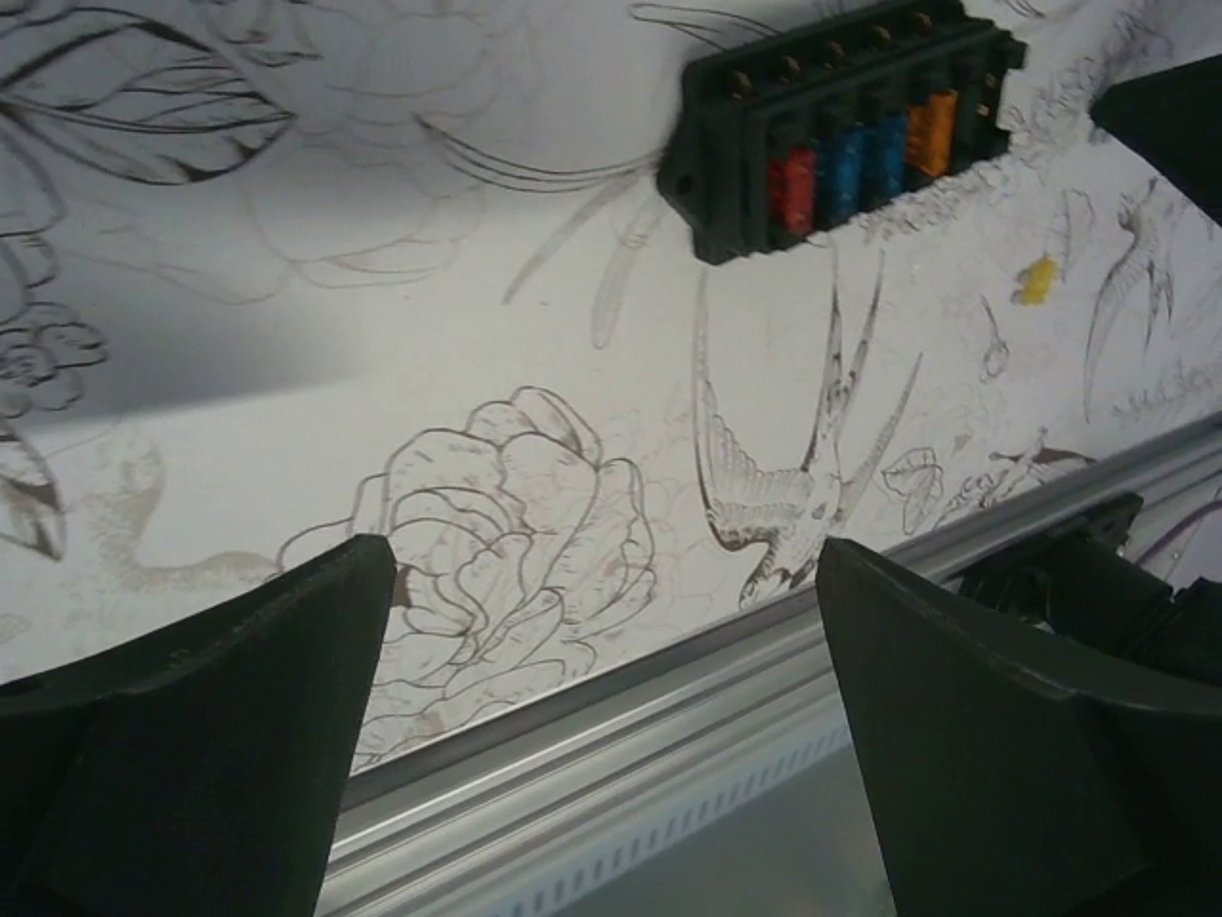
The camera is 0.166 meters above the table.
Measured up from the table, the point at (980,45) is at 0.028 meters.
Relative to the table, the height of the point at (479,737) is 0.000 meters.
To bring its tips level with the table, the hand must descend 0.067 meters.
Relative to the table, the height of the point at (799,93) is 0.022 meters.
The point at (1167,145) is 0.033 meters above the table.
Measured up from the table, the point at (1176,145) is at 0.036 meters.
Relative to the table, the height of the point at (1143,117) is 0.020 meters.
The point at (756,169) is 0.026 meters above the table.
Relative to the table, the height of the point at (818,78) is 0.020 meters.
